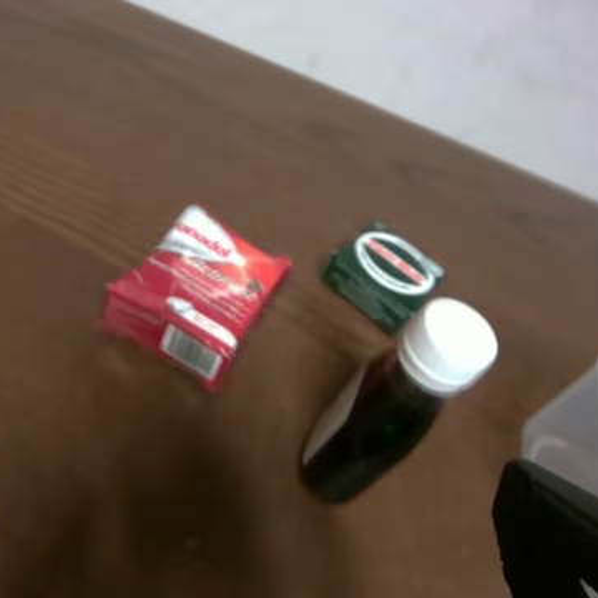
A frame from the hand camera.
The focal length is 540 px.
On the horizontal axis of the image, the gripper is positioned relative to the white cap at (449, 348) on the left.
To line up with the bottle, the gripper should sidestep right.
